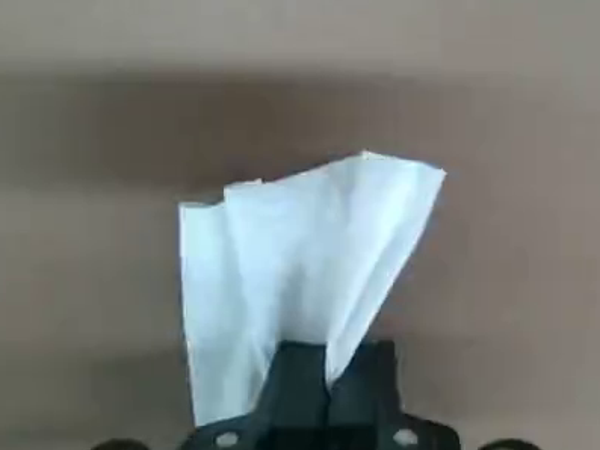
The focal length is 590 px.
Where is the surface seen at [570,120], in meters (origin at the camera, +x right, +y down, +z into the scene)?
(0.078, -0.030, 0.159)

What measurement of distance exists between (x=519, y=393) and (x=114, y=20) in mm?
163

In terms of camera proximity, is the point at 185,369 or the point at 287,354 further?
the point at 185,369

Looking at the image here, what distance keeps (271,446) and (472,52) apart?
0.11 meters

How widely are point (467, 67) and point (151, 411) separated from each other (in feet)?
0.44

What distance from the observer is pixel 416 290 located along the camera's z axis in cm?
17.3

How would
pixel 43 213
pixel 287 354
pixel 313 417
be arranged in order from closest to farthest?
pixel 313 417 < pixel 287 354 < pixel 43 213

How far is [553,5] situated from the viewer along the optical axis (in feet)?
0.49

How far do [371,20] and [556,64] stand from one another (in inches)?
2.13

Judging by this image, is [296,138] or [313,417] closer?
[313,417]

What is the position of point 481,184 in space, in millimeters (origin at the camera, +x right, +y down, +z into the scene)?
(52, -12, 164)

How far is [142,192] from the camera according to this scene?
160 mm

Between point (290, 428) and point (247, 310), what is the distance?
54 mm

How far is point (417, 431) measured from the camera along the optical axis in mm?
104

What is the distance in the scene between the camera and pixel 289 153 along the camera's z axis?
0.16 metres

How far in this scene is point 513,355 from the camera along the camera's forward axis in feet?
0.60

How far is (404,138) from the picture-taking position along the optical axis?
15.9 centimetres

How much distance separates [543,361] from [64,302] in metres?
0.14

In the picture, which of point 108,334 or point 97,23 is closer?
point 97,23

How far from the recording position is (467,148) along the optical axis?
0.526 feet

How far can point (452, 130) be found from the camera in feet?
0.52

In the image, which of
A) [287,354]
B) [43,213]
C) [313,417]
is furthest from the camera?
[43,213]

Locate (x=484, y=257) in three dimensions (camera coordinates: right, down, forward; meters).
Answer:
(0.056, 0.010, 0.172)
